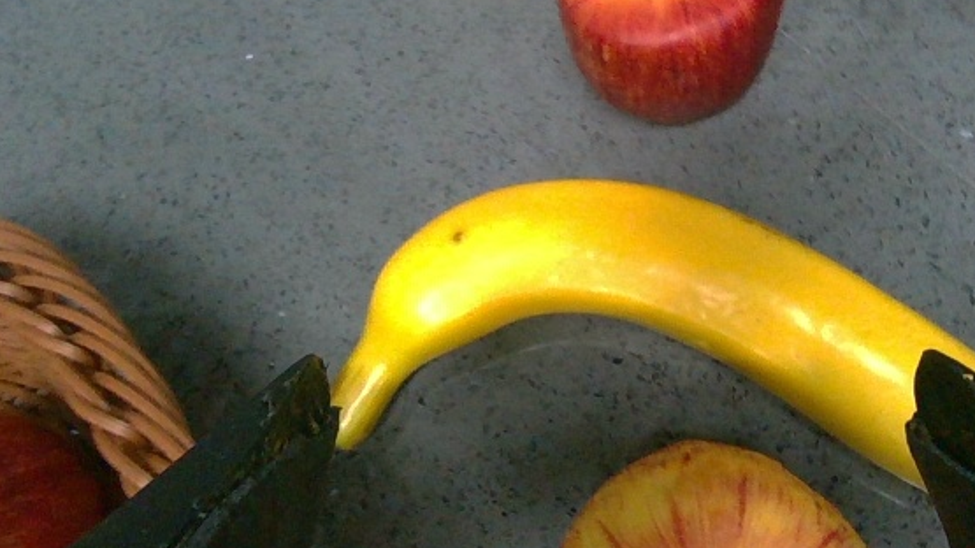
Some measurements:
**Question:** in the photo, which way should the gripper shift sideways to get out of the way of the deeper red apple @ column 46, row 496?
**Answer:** Right

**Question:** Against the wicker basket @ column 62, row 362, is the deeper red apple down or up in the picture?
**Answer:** Down

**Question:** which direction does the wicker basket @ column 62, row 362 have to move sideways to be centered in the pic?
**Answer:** Right

